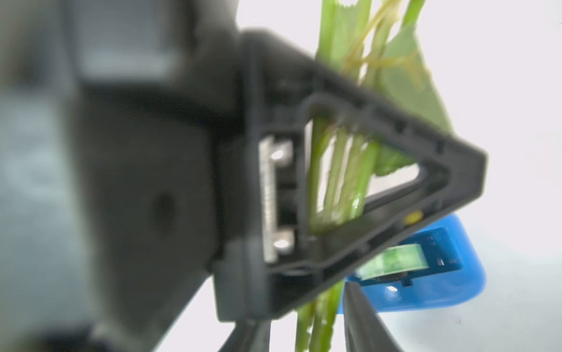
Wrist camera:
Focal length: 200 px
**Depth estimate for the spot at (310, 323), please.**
7.7 cm

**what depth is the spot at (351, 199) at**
6.5 cm

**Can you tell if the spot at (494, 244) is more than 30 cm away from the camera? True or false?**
False

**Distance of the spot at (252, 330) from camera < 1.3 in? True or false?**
False

